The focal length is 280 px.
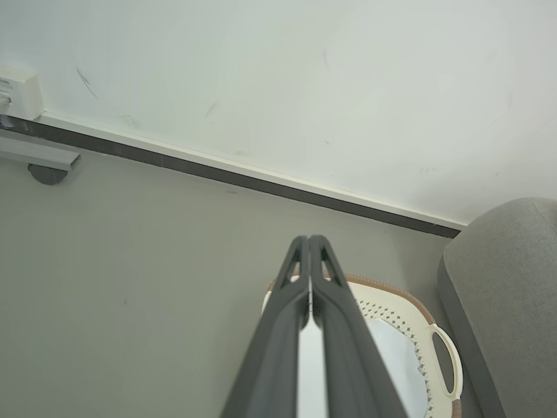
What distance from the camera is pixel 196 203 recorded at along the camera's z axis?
72.2 centimetres

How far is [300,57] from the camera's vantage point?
23.01 inches

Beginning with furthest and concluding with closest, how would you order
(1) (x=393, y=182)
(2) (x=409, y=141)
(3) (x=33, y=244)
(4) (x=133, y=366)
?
(1) (x=393, y=182)
(2) (x=409, y=141)
(3) (x=33, y=244)
(4) (x=133, y=366)

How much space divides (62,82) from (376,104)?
693 mm

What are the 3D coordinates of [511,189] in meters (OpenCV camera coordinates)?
(0.679, -0.058, 0.759)

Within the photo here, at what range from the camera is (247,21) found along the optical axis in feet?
1.806

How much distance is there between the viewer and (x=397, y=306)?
49.1 centimetres

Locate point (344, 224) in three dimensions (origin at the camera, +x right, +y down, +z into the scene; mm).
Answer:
(194, 45, 809)

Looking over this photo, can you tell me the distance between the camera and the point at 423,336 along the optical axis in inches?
17.87

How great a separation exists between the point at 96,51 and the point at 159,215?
35.5 centimetres

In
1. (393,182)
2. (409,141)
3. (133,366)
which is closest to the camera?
(133,366)

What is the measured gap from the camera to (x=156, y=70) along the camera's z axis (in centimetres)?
62.1

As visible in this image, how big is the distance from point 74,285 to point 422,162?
808 mm

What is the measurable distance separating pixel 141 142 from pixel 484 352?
872 mm

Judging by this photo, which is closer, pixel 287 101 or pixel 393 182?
pixel 287 101

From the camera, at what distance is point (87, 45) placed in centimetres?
59.7

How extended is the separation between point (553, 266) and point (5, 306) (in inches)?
34.84

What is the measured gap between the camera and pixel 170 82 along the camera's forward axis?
636 mm

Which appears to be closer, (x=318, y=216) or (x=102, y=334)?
(x=102, y=334)

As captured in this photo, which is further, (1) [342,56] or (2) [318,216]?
(2) [318,216]

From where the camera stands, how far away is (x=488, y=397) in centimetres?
45.3

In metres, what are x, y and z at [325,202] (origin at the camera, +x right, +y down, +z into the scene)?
(0.140, -0.018, 0.827)

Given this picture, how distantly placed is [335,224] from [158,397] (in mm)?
566
